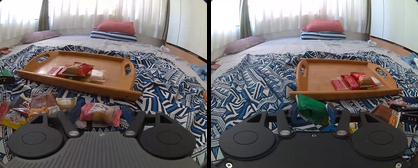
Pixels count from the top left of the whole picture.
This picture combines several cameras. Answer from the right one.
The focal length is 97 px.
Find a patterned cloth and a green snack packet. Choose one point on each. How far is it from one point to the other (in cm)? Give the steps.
Patterned cloth: at (249, 80), depth ≈ 31.2 cm
Green snack packet: at (311, 108), depth ≈ 12.9 cm
Offset across the image ≈ 24.7 cm
Depth offset = 31.2 - 12.9 = 18.3 cm
Straight-line distance = √(offset across the image² + depth offset²) = √(24.7² + 18.3²) = 30.7 cm
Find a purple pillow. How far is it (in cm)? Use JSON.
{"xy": [244, 43], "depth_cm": 98.4}
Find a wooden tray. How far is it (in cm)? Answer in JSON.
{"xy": [320, 72], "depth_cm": 35.5}
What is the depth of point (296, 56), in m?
0.450
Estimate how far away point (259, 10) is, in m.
1.121
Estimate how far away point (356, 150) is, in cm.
4.1
